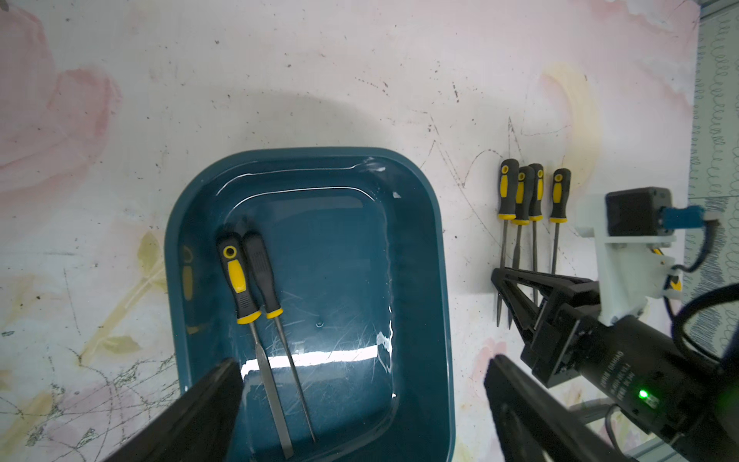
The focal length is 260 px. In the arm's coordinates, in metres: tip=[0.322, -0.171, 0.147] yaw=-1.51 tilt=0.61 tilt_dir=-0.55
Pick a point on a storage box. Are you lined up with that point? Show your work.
Storage box: at (433, 256)
Going straight down, the gripper lands at: (306, 294)
Offset right in the picture ≈ 0.081 m
Offset up in the picture ≈ 0.030 m
Picture right, in the arm's axes = (cos(yaw), sin(yaw)) = (cos(-1.51), sin(-1.51)) = (0.061, -0.998)
Picture up, in the arm's axes = (-sin(yaw), cos(yaw)) = (0.998, 0.061)
Move = offset right · picture right + offset up · picture up = 0.081 · (0.061, -0.998) + 0.030 · (0.998, 0.061) = (0.035, -0.079) m
Target = tip + move = (0.322, -0.171) + (0.035, -0.079) = (0.357, -0.250) m
Distance to move = √(0.035² + (-0.079)²) = 0.086 m
Lined up (within 0.02 m)? 0.086 ≥ 0.02, so no
